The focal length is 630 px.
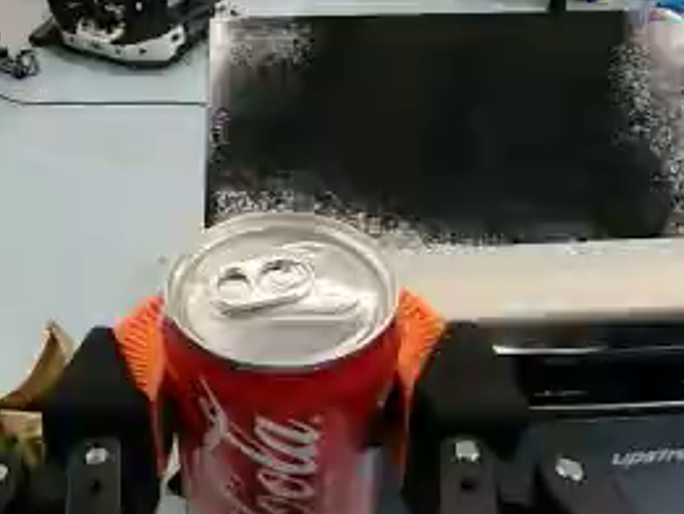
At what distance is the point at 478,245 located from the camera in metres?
0.357

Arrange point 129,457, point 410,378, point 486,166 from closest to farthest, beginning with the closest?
point 129,457, point 410,378, point 486,166

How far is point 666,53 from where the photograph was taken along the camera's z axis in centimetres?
56.9

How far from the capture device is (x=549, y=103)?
48.6 cm

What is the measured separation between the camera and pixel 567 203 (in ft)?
1.294

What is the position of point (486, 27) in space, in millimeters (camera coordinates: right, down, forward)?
(135, -217, 589)

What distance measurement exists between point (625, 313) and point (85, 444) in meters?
0.278

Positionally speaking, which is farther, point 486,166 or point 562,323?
point 486,166

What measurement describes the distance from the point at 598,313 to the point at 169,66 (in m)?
2.149

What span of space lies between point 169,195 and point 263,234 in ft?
5.137

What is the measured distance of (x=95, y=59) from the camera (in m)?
2.213

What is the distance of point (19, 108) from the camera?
1913 mm

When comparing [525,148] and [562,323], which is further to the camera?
[525,148]

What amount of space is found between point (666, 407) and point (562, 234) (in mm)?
101

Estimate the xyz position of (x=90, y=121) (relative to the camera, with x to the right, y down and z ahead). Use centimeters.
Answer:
(-79.5, -42.6, 188.2)

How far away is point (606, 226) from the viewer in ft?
1.245

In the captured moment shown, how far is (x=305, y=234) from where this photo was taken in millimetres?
153

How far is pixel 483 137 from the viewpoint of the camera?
0.443 meters

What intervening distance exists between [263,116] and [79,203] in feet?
4.293

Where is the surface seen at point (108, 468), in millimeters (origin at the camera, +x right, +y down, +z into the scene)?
(-46, 41, 123)

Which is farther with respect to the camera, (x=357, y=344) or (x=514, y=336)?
(x=514, y=336)

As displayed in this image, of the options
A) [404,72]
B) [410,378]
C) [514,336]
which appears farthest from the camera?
[404,72]

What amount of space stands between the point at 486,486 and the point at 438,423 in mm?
16
